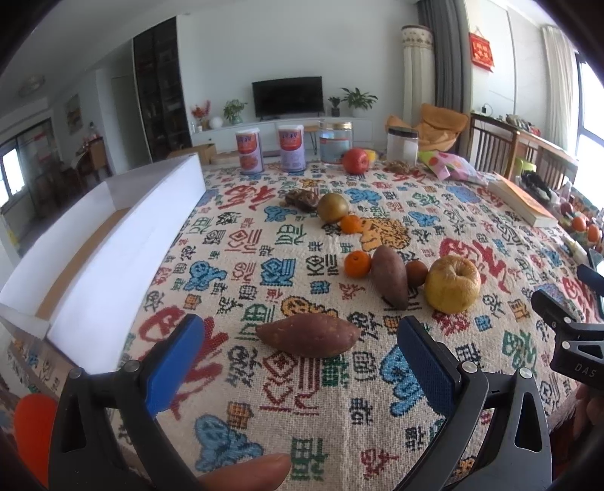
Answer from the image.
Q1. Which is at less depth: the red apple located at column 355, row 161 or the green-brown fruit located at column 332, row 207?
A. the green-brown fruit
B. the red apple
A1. A. the green-brown fruit

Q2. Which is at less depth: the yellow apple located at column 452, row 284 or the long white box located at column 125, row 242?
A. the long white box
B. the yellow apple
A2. B. the yellow apple

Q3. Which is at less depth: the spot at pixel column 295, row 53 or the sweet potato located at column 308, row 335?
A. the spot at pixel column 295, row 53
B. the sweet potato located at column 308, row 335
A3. B. the sweet potato located at column 308, row 335

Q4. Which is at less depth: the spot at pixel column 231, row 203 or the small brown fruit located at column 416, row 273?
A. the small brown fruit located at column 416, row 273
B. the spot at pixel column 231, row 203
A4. A. the small brown fruit located at column 416, row 273

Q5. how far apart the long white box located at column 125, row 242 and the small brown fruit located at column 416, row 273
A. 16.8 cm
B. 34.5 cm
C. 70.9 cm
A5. B. 34.5 cm

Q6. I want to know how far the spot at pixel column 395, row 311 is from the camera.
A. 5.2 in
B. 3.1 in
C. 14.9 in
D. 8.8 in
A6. D. 8.8 in

